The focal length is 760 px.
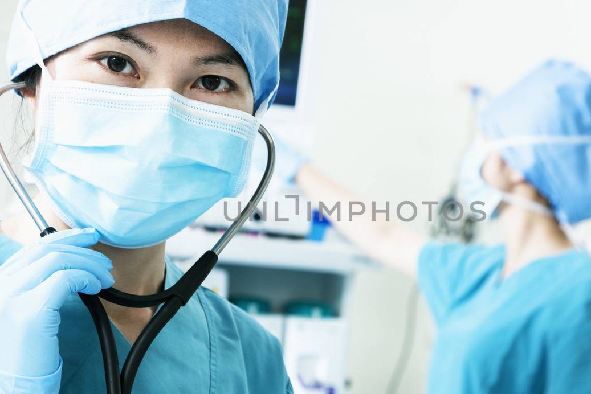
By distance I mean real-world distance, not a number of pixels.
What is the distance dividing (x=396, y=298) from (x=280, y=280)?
20.2 inches

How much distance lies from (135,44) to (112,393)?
0.31m

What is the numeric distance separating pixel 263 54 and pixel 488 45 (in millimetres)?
1837

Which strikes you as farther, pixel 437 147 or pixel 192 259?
pixel 437 147

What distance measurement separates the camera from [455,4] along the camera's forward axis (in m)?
2.43

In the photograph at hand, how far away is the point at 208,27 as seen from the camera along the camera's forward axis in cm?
72

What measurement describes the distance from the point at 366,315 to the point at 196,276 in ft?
5.66

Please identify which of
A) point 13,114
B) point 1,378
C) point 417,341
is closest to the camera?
point 1,378

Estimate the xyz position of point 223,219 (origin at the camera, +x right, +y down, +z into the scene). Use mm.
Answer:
(-153, 48, 1628)

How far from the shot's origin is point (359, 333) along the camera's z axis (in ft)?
7.81

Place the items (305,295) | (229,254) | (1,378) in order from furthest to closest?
(305,295) → (229,254) → (1,378)

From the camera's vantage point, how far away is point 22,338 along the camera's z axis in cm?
60

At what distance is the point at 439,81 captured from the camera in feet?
7.97

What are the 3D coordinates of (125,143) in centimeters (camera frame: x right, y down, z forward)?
(-15, -5, 70)

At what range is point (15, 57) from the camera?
0.74 metres

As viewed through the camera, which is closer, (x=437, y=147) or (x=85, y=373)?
(x=85, y=373)

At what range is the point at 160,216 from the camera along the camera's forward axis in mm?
730

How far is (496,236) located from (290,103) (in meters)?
1.06

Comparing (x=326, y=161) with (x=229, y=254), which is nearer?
(x=229, y=254)

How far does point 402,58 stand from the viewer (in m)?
2.40

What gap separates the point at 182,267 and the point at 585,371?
2.28 ft

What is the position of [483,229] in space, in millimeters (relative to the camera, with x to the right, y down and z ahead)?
(615, 107, 2445)

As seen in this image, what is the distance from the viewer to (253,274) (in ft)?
6.70
